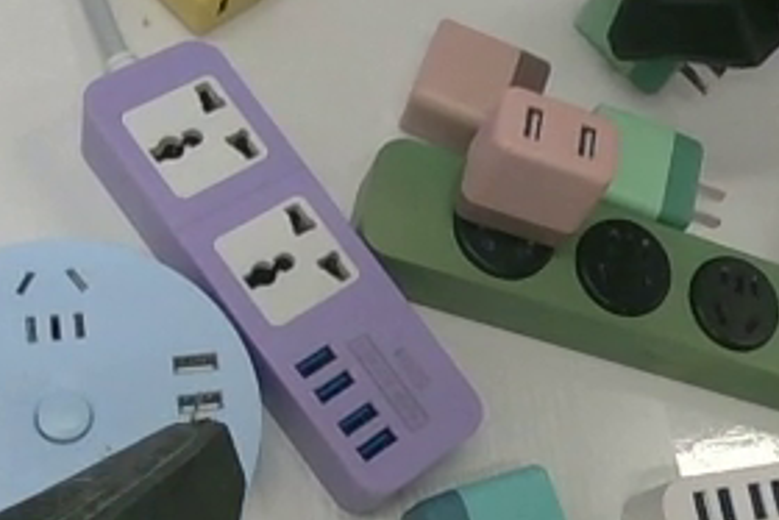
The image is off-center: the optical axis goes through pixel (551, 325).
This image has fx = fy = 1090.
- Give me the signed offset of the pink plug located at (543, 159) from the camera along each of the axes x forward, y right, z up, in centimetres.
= (33.0, -0.2, 5.0)
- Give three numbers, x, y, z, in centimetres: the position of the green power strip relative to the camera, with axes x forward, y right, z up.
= (38.3, 3.3, 0.9)
